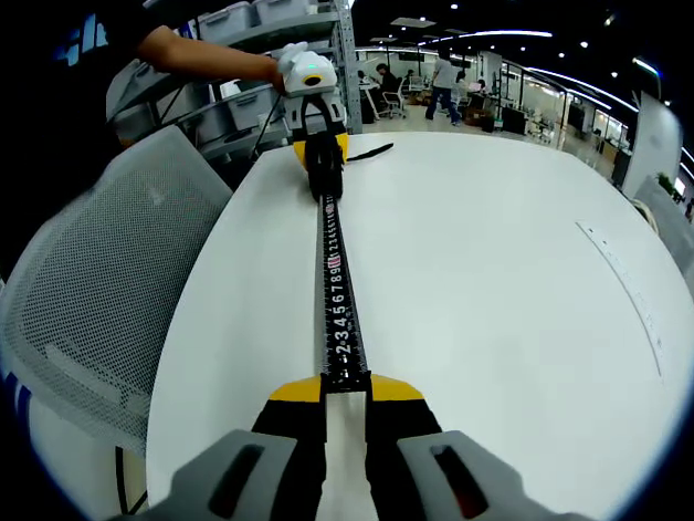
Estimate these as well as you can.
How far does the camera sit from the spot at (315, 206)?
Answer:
309 mm
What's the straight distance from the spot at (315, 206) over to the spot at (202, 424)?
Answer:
281 mm
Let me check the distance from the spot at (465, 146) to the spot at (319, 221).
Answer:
443 mm
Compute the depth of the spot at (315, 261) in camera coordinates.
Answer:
231 mm
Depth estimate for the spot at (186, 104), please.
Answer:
1481 mm
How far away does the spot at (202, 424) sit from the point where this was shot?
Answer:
120 mm
